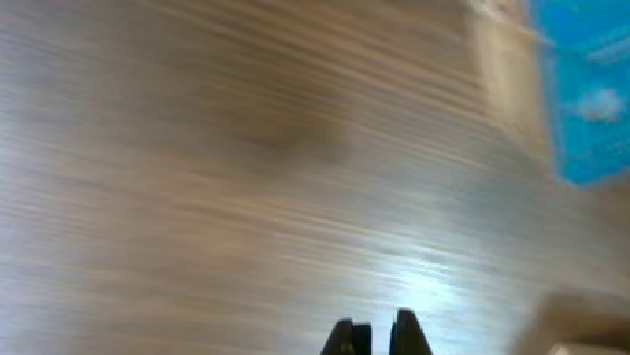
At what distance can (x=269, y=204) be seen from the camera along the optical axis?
4.63 inches

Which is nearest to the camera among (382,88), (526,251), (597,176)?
(597,176)

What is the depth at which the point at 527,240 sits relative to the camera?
0.13m

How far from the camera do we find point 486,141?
0.11 metres

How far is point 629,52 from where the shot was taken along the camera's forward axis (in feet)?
0.23

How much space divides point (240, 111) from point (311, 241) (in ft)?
0.13

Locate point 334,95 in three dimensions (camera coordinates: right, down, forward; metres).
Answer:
(0.005, -0.019, 0.104)

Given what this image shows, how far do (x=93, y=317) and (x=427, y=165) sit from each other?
10.4 centimetres

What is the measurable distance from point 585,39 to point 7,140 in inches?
4.75

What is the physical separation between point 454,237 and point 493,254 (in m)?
0.01

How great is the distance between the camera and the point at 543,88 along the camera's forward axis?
7.6cm

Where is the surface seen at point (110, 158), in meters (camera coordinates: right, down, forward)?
(-0.048, -0.004, 0.110)

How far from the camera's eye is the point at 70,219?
11.8 centimetres

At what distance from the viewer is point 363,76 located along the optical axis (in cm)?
10.2

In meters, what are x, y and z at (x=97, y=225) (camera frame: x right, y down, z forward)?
(-0.055, 0.012, 0.119)

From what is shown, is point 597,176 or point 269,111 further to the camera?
point 269,111

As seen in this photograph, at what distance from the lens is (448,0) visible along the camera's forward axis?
0.312 ft

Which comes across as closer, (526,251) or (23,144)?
(23,144)

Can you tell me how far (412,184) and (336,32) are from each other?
0.143 ft

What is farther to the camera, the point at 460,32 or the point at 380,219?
the point at 380,219

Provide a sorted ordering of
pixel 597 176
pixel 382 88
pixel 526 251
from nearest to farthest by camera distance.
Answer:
pixel 597 176 → pixel 382 88 → pixel 526 251

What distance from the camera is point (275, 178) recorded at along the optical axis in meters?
0.11

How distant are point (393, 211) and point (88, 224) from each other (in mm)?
79
